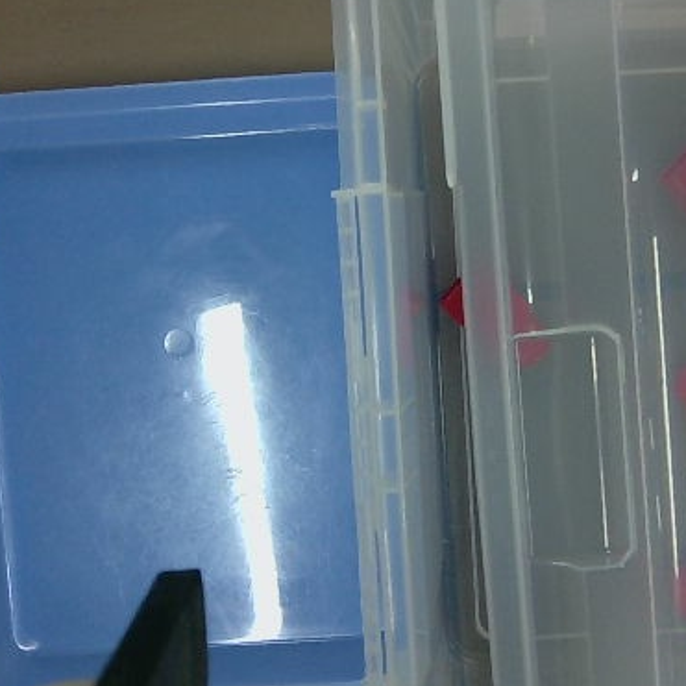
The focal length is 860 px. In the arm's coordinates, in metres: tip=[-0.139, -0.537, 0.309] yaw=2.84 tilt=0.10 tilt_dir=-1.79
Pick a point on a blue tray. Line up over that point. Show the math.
Blue tray: at (124, 289)
Where the gripper would land: (428, 373)
Gap right in the image ≈ -0.166 m
Gap up in the image ≈ 0.049 m
Image right, in the arm's axes = (cos(yaw), sin(yaw)) = (cos(2.84), sin(2.84)) = (-0.955, 0.297)
Image up, in the arm's axes = (-sin(yaw), cos(yaw)) = (-0.297, -0.955)
Move = gap right * image right + gap up * image up = -0.166 * (-0.955, 0.297) + 0.049 * (-0.297, -0.955) = (0.144, -0.096) m
New position = tip + move = (-0.139, -0.537) + (0.144, -0.096) = (0.005, -0.633) m
Distance to move = sqrt(0.144^2 + (-0.096)^2) = 0.173 m
Lined up to begin with (within 0.02 m)? 0.173 >= 0.02, so no
